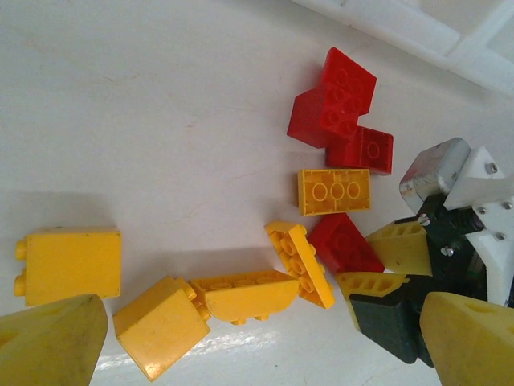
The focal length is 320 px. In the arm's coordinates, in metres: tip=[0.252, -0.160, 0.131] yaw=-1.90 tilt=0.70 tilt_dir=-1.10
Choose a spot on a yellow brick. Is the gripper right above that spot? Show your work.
Yellow brick: pixel (72, 261)
Going straight down, the gripper lands at: (168, 256)
Gap right in the picture ≈ -0.051 m
Gap up in the picture ≈ 0.007 m
Picture right, in the arm's axes = (cos(yaw), sin(yaw)) = (cos(-1.90), sin(-1.90)) = (-0.323, -0.946)
Picture up, in the arm's axes = (-sin(yaw), cos(yaw)) = (0.946, -0.323)
Move = gap right × picture right + gap up × picture up = -0.051 × (-0.323, -0.946) + 0.007 × (0.946, -0.323) = (0.023, 0.046) m
Target = tip + move = (0.252, -0.160) + (0.023, 0.046) = (0.275, -0.114) m
Distance to move = √(0.023² + 0.046²) = 0.051 m
Lined up (within 0.02 m)? 0.051 ≥ 0.02, so no
